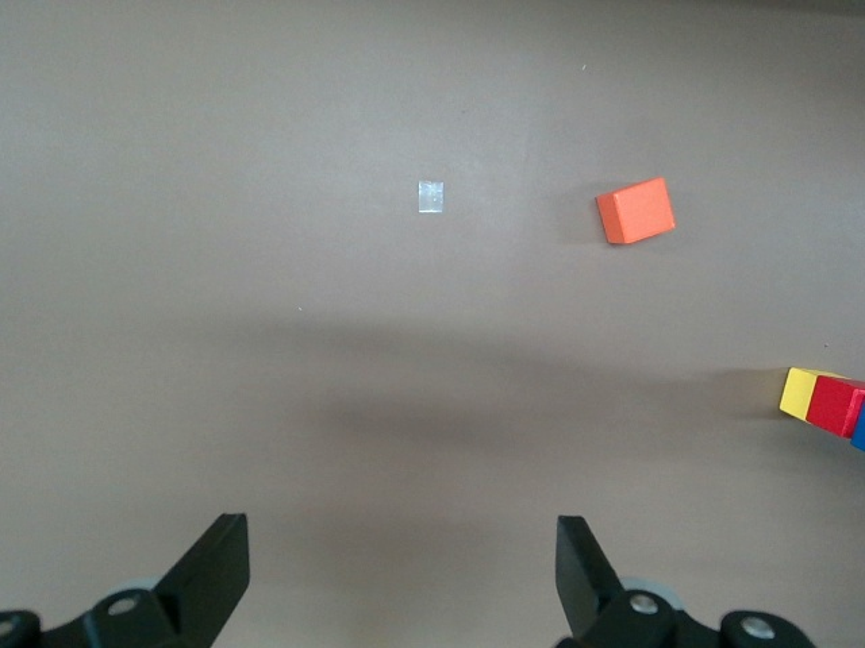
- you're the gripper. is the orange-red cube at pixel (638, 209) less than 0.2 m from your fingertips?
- No
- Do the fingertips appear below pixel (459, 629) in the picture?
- No
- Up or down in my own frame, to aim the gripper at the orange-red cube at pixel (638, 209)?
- Up
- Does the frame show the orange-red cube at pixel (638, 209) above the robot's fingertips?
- Yes
